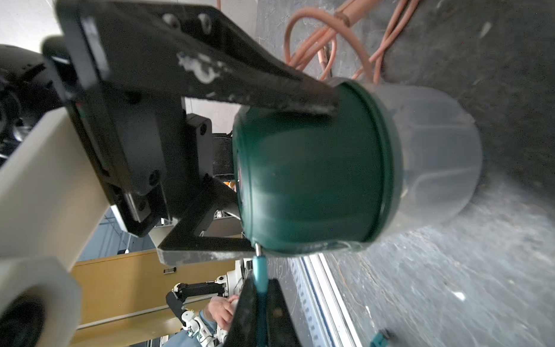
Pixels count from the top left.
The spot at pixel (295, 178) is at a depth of 7.8cm.
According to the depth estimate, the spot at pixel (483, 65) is 10.1cm from the camera.
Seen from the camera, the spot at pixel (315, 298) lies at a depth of 29.9cm.
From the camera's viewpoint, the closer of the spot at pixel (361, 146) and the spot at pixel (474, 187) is the spot at pixel (361, 146).
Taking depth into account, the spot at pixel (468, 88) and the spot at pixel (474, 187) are 4.7cm apart.
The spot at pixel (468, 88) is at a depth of 10.8cm.
